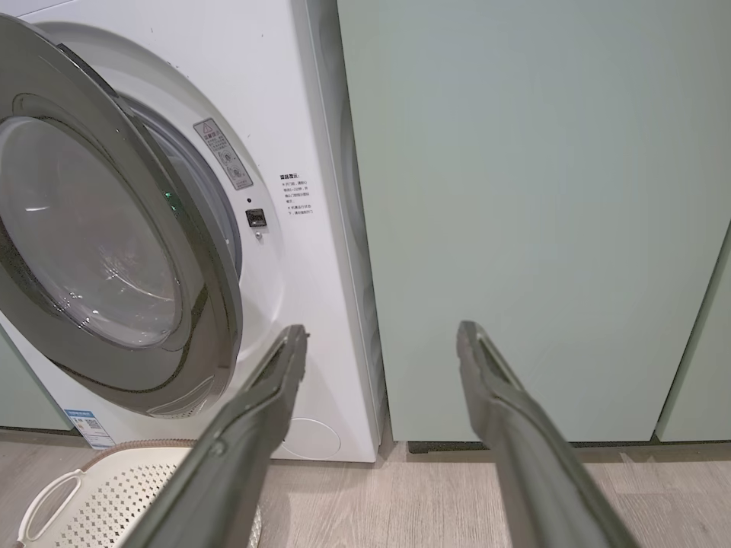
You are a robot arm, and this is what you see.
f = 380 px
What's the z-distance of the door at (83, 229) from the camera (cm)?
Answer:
Approximately 52.7cm.
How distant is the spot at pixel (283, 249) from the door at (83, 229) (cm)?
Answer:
Approximately 30.6cm.
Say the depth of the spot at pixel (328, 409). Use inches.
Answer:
Approximately 23.3in.
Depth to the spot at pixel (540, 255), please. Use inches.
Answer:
Approximately 17.0in.
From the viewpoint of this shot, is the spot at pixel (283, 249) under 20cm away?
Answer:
No.
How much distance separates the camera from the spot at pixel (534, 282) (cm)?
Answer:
Approximately 44.9cm.
